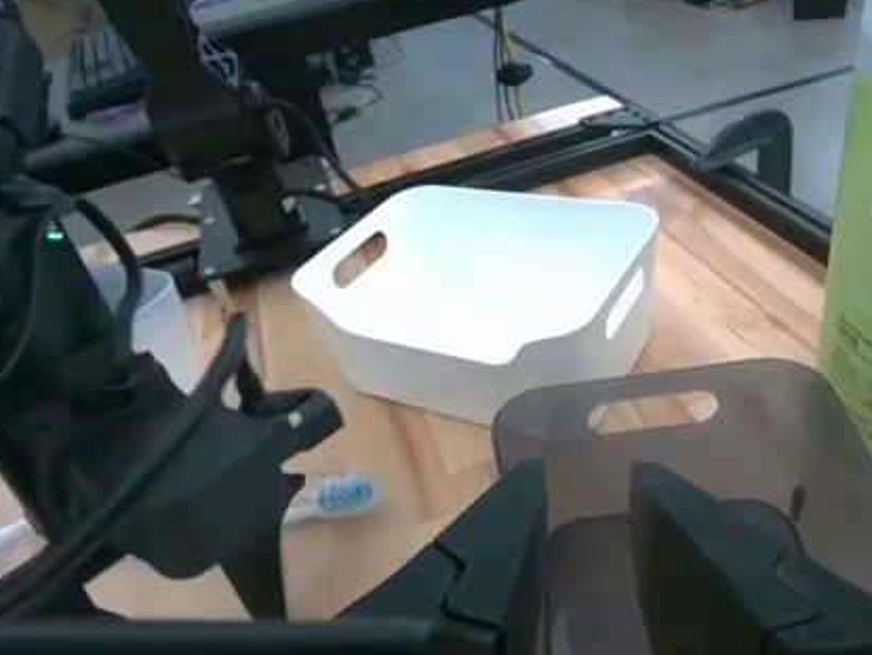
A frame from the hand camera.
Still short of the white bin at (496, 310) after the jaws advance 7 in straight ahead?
Yep

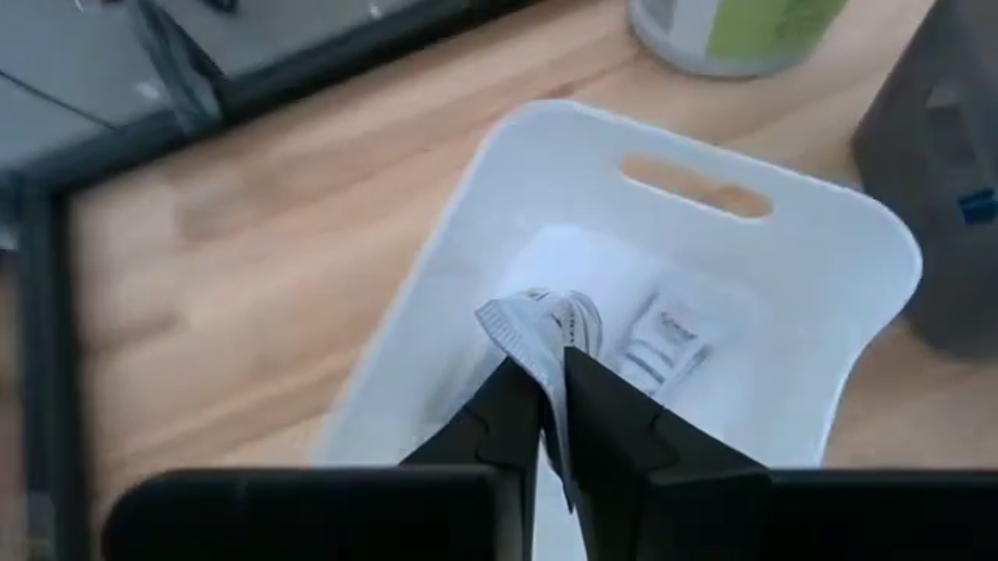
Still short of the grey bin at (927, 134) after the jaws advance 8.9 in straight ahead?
Nope

